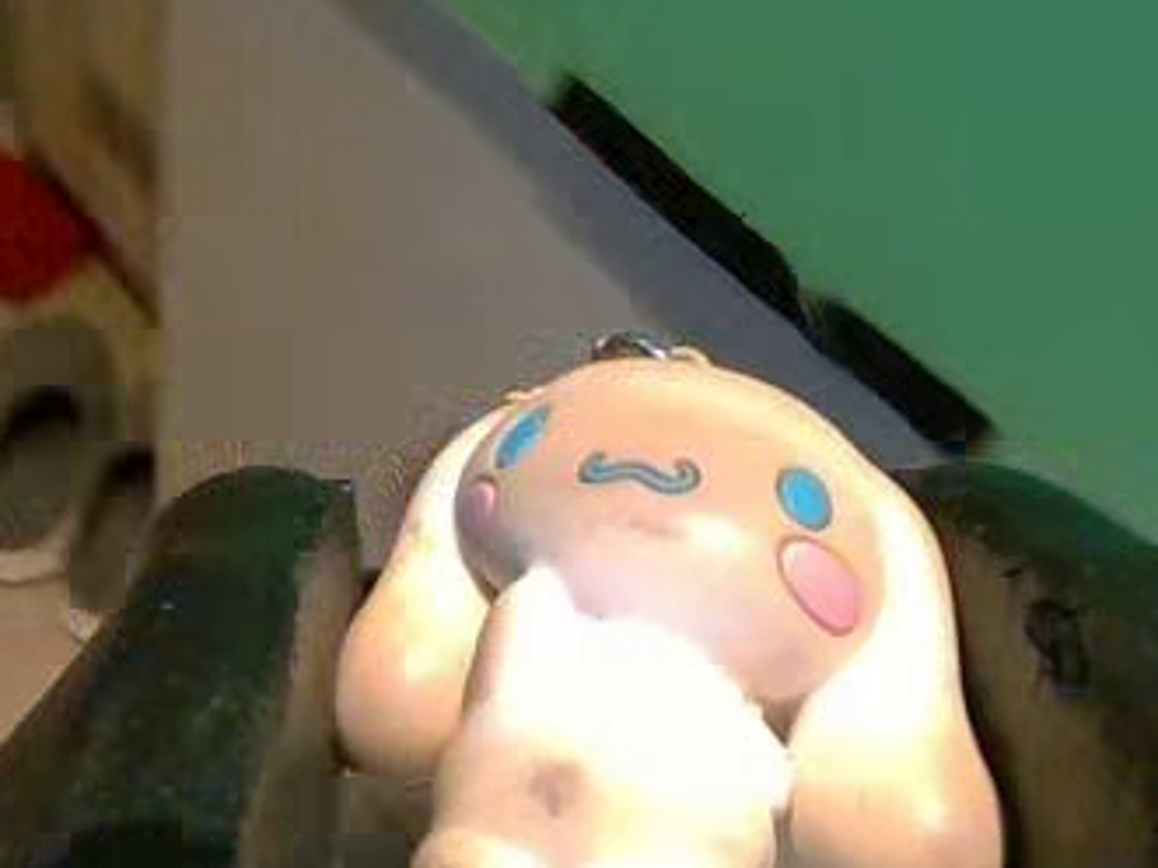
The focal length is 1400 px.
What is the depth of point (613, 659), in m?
0.075
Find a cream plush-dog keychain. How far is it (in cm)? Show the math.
Location: (652, 631)
Endpoints: (349, 756), (948, 597)
Span in the image = sqrt((948 - 349)^2 + (756 - 597)^2) = 620 px
True span: about 3.7 cm
Depth = focal length * true span / span in the image = 1400 * 3.7 / 620 = 8.4 cm
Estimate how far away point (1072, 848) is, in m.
0.070
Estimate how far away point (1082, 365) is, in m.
0.284
